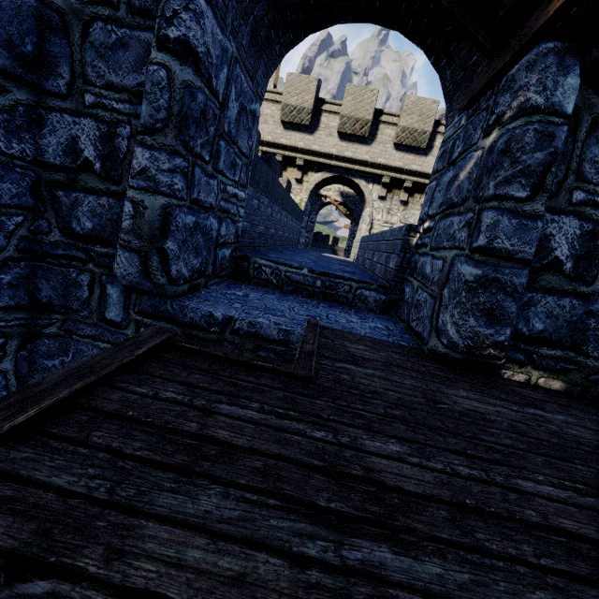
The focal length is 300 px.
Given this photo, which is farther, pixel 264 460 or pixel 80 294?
pixel 80 294

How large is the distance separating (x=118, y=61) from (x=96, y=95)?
384mm

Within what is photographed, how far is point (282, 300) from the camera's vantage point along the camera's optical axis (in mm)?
4328

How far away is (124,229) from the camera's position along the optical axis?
287cm

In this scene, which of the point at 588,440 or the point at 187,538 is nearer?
the point at 187,538

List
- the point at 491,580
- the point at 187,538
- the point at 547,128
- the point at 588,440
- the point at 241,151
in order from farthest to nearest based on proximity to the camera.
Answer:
1. the point at 241,151
2. the point at 547,128
3. the point at 588,440
4. the point at 491,580
5. the point at 187,538

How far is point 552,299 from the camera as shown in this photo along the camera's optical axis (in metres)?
2.83

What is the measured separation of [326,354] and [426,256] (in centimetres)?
223

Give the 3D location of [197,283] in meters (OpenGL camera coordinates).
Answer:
(-1.29, 0.21, -3.77)

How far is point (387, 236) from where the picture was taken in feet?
19.9

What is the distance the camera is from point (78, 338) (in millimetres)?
3412

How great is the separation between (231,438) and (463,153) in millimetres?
3842

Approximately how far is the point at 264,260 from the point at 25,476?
419 cm

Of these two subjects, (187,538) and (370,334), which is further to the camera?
(370,334)

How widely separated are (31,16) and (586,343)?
5.89m

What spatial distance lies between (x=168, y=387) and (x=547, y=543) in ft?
5.77

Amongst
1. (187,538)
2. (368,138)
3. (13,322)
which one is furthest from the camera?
(368,138)

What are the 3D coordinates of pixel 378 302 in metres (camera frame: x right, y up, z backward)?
(1.29, -0.05, -4.90)

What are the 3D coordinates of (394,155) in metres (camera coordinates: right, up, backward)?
(4.18, 6.32, -13.17)

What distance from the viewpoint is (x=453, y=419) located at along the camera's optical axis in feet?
6.30

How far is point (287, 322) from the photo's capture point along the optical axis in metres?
3.37

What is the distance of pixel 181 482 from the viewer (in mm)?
1051

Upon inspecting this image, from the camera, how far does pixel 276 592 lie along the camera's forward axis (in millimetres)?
789
